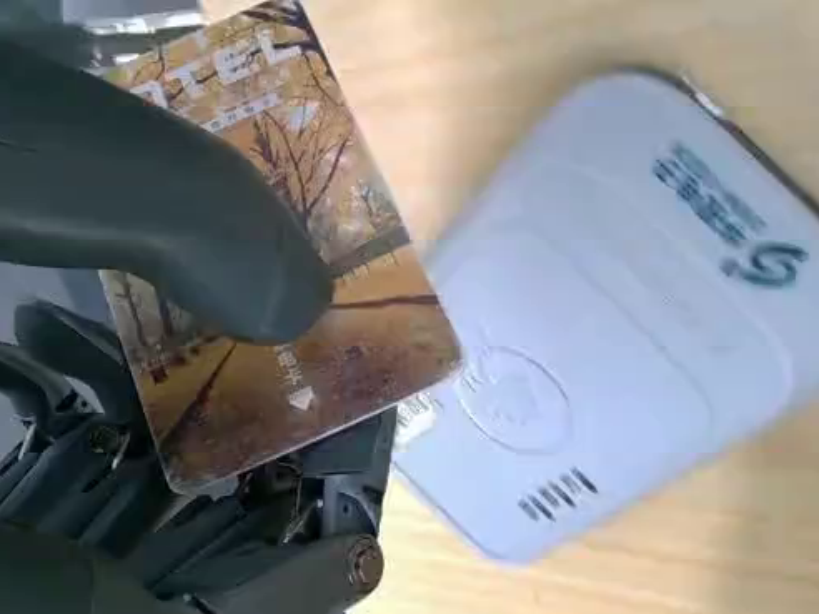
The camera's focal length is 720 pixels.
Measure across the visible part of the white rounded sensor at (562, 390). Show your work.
True size ≈ 12.7 cm
Endpoints: (443, 517), (773, 167)
Size in the image = √((773 − 443)² + (517 − 167)²) = 481 px
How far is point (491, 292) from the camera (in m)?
0.190
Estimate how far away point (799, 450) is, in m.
0.198
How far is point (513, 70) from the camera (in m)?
0.194
